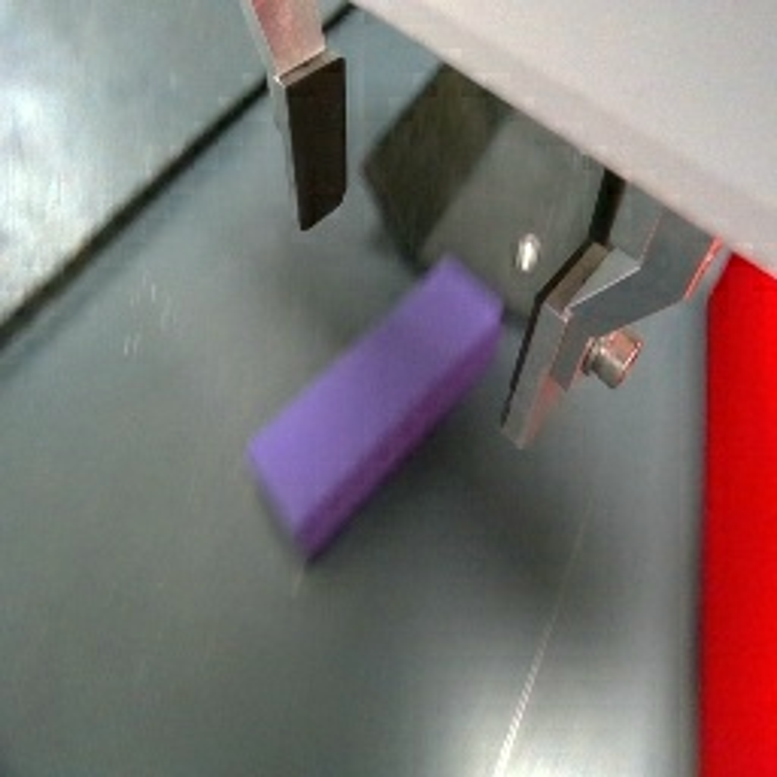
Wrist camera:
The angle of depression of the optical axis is 53 degrees.
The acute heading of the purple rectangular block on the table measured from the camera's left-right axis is 42 degrees.
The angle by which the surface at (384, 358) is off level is 0 degrees.
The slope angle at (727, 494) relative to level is 89 degrees.
